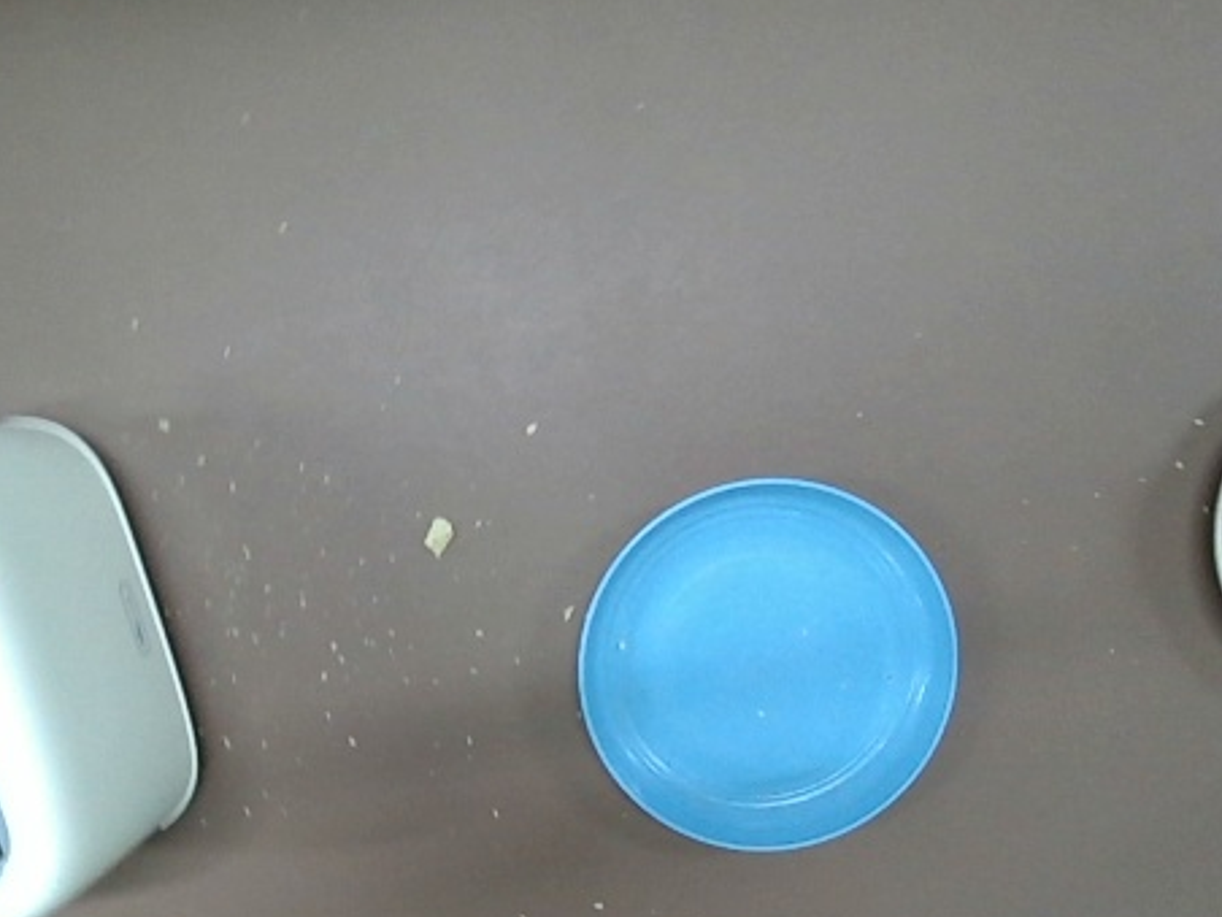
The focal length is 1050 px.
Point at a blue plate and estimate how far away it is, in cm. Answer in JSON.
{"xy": [769, 639], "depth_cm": 56.3}
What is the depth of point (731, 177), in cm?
53.5
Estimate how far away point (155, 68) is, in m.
0.532
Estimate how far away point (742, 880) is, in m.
0.589
